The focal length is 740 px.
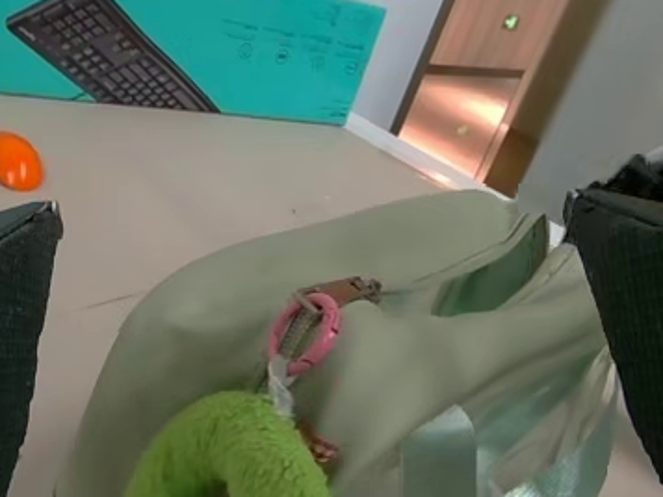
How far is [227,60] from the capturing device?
31.23 inches

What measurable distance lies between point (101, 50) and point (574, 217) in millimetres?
665

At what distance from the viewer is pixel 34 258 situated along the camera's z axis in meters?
0.090

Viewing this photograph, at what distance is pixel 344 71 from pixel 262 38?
140 mm

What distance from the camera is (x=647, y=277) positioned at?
89 mm

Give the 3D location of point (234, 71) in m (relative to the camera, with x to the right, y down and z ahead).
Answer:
(-0.110, -0.201, 0.805)

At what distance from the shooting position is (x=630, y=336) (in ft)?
0.304

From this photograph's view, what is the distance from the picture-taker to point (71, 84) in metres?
0.682

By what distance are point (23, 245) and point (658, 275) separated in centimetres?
7.5

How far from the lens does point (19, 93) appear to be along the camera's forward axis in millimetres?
653

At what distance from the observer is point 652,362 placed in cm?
8.8

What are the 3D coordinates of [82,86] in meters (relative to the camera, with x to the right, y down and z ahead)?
(-0.247, -0.161, 0.690)

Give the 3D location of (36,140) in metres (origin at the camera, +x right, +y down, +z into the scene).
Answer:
(-0.251, -0.092, 0.590)

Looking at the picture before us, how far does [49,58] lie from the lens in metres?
0.655

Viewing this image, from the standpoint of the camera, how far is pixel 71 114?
665 mm
